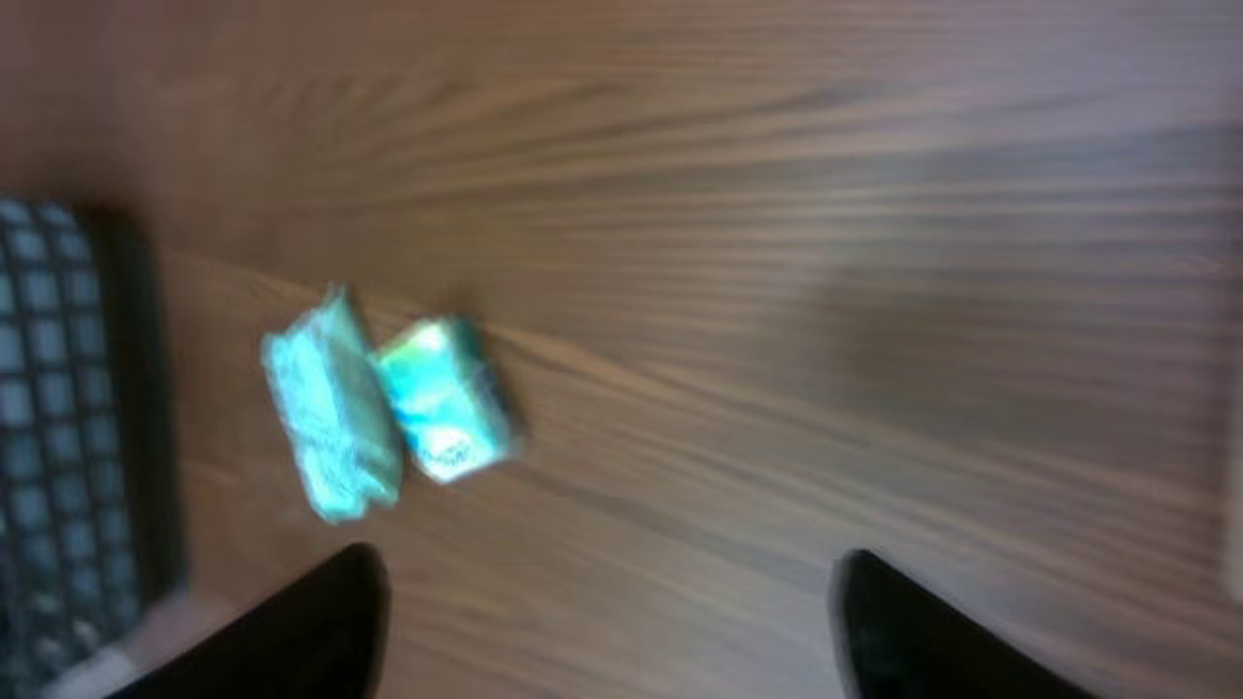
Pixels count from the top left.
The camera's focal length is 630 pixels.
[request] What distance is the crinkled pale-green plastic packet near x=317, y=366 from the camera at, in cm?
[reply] 36.6 centimetres
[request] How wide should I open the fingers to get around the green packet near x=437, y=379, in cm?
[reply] 5.8 centimetres
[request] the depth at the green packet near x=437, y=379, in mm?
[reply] 323 millimetres
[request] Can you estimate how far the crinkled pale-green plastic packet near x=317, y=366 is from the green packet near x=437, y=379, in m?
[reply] 0.093 metres
